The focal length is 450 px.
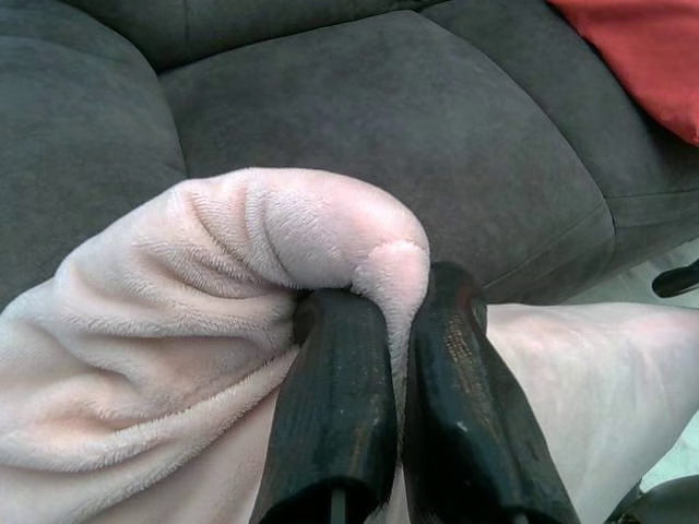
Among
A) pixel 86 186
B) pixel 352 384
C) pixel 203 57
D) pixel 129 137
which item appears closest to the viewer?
pixel 352 384

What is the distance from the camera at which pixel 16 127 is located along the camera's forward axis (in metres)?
0.35

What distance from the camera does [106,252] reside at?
94mm

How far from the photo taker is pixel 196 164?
0.49 metres

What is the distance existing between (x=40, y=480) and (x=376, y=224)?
88 mm

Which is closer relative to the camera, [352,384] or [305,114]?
[352,384]

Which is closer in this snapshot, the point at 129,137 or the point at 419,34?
the point at 129,137

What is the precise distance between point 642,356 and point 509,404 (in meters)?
0.21

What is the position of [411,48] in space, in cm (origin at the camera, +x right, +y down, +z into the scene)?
(7.9, -30.3, 62.5)

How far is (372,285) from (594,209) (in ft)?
1.82

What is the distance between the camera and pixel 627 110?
1.911 ft

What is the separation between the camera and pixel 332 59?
601 mm

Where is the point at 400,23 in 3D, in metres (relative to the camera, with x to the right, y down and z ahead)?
(0.069, -0.373, 0.687)

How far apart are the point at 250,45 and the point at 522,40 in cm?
40.5

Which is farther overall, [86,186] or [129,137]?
[129,137]

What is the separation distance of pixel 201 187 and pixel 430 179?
1.363 ft

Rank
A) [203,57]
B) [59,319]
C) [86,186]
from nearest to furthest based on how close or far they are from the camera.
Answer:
[59,319], [86,186], [203,57]

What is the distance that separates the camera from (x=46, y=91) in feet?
1.29

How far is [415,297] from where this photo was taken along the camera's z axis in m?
0.07

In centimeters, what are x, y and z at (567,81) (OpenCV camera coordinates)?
(29.3, -25.0, 60.8)

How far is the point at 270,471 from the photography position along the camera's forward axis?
0.06 m

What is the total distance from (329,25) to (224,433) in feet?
2.33

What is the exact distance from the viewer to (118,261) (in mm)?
92
